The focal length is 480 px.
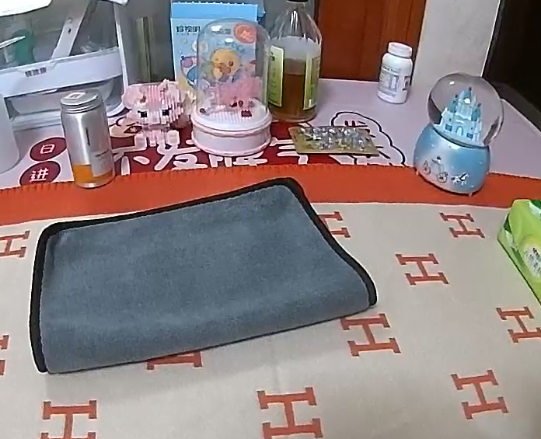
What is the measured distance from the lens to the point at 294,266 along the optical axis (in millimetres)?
455

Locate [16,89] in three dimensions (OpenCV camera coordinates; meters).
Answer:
(-0.350, -0.208, 0.609)

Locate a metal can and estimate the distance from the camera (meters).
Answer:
(88,141), 0.524 meters

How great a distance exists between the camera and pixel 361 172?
618 millimetres

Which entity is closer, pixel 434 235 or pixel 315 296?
pixel 315 296

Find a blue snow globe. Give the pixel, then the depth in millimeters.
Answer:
(459, 137), 575 millimeters

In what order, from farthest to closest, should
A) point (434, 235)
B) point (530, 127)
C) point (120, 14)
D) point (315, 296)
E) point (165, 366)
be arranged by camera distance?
point (530, 127), point (120, 14), point (434, 235), point (315, 296), point (165, 366)

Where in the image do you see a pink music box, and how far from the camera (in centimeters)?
[230,90], 60.2 centimeters

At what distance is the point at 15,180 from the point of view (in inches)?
22.54

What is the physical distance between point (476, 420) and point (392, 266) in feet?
0.60

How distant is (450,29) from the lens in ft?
2.74

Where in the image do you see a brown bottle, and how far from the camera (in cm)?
[294, 59], 64.7 cm

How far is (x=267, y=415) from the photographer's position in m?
0.35

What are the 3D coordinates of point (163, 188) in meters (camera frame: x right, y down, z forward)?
(-0.125, -0.039, 0.561)

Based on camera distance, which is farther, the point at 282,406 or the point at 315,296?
the point at 315,296

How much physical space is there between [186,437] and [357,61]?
2.481 feet

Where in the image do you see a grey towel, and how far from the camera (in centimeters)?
(191,273), 44.3 centimeters

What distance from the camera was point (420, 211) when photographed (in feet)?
1.85

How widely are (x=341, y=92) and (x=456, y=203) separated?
1.054 ft

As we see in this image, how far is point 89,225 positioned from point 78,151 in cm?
10.4

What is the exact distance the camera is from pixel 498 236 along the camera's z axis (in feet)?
1.77

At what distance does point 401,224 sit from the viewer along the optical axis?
1.778ft
